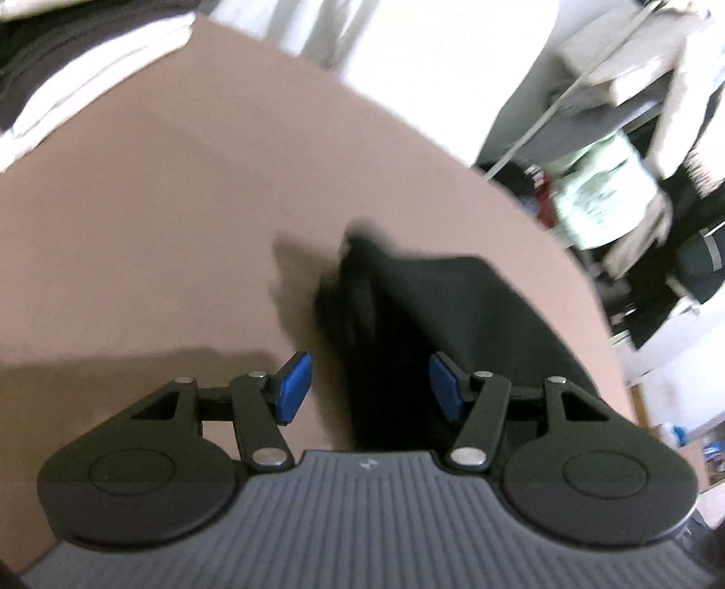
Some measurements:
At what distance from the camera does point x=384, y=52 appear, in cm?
Somewhere near 62.3 cm.
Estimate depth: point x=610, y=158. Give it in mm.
Its depth is about 839 mm.
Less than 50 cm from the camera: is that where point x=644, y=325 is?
no
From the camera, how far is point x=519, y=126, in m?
Maybe 0.889 m.
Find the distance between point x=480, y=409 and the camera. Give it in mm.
Roughly 81 mm from the viewpoint.
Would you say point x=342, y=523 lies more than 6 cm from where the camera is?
no
